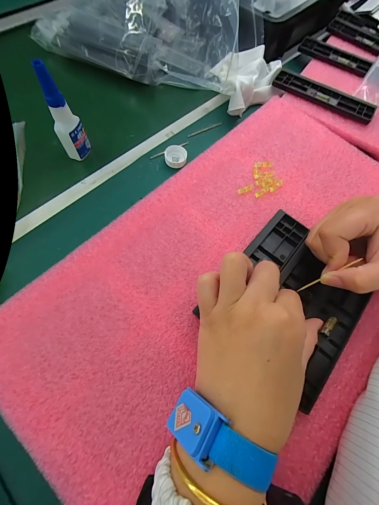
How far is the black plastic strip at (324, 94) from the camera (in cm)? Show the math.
Edge pixels: (275, 77), (373, 117)
True size ≈ 16.7 cm
Apparent size = √((373 − 275)² + (117 − 77)²) = 106 px
Focal length ≈ 230 px
Distance from the camera = focal length × true size / apparent size = 230 × 16.7 / 106 = 36.2 cm
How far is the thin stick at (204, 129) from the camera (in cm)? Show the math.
Edge pixels: (187, 137), (221, 123)
True size ≈ 5.6 cm
Apparent size = √((221 − 187)² + (137 − 123)²) = 37 px
Distance from the camera = focal length × true size / apparent size = 230 × 5.6 / 37 = 34.8 cm
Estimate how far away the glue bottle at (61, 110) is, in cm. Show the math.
Edge pixels: (34, 59), (84, 159)
True size ≈ 13.7 cm
Apparent size = √((84 − 34)² + (159 − 59)²) = 112 px
Distance from the camera = focal length × true size / apparent size = 230 × 13.7 / 112 = 28.1 cm
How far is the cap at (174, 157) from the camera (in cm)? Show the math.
Edge pixels: (175, 144), (175, 169)
True size ≈ 3.4 cm
Apparent size = 169 − 144 = 25 px
Distance from the camera = focal length × true size / apparent size = 230 × 3.4 / 25 = 31.3 cm
